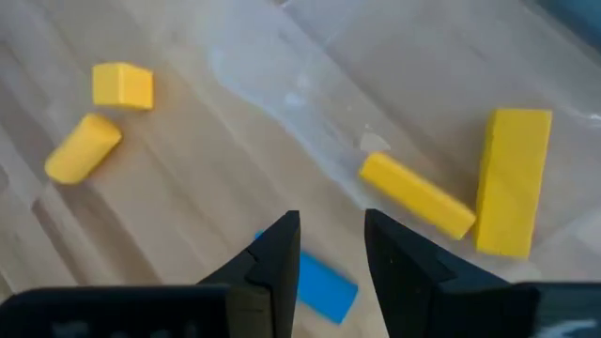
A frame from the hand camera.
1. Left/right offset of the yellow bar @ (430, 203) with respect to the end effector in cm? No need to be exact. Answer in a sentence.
The lateral offset of the yellow bar @ (430, 203) from the gripper fingertips is 5 cm to the right.
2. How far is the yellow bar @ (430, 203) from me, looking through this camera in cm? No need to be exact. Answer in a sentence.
The yellow bar @ (430, 203) has a depth from the camera of 15 cm.
